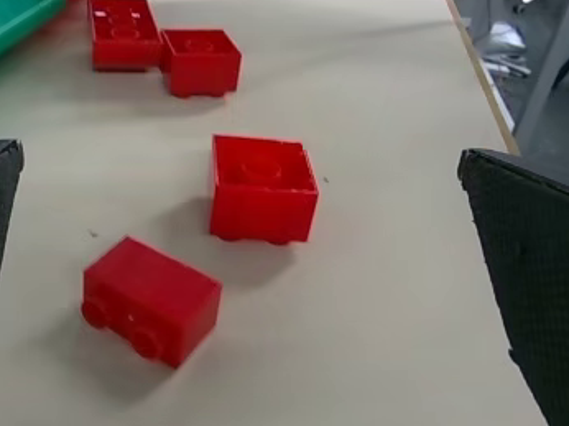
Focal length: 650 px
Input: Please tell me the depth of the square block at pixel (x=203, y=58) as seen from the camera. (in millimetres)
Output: 291 millimetres
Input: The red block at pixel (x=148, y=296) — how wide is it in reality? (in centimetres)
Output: 2.4 centimetres
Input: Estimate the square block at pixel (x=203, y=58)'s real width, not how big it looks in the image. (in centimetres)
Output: 3.6 centimetres
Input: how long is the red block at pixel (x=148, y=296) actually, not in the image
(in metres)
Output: 0.036 metres
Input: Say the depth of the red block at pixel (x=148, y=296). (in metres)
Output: 0.166 metres
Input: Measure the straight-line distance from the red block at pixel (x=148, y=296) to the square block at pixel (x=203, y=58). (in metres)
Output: 0.147 metres
